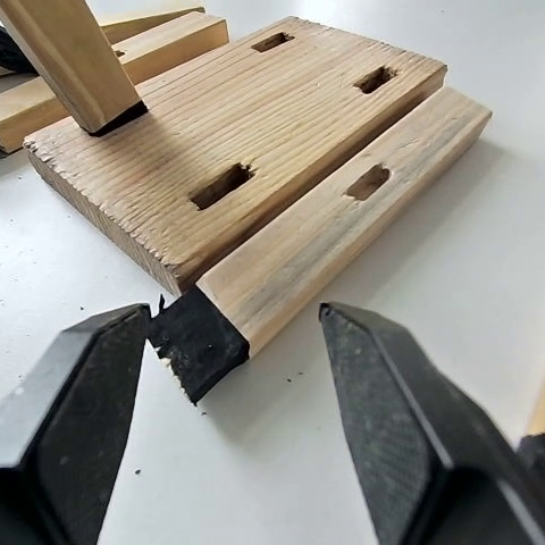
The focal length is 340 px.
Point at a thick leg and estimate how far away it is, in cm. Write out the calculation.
Pixel: (57, 33)
Edges: (41, 74), (101, 31)
Apparent span = √((101 - 41)² + (74 - 31)²) = 74 px
True span ≈ 3.5 cm
Depth = focal length × true span / apparent span = 340 × 3.5 / 74 = 16.1 cm
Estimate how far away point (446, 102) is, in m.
0.193
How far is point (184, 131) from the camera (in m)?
0.185
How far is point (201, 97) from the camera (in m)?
0.203
